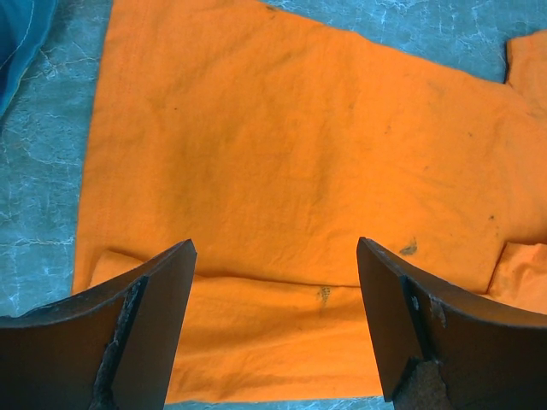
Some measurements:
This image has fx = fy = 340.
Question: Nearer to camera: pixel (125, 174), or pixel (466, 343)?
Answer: pixel (466, 343)

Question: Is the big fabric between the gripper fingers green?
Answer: No, it's orange.

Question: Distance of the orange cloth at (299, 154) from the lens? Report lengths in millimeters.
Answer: 277

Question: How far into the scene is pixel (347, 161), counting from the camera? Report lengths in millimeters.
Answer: 291

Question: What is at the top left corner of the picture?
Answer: Something blue, probably fabric.

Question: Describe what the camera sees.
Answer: A large orange cloth with a few dark stains is spread over a mottled blue-green surface, with folds along its lower part and right side. Part of something blue that looks like fabric shows in the top left corner. Two dark gripper fingers reach in from the bottom corners.

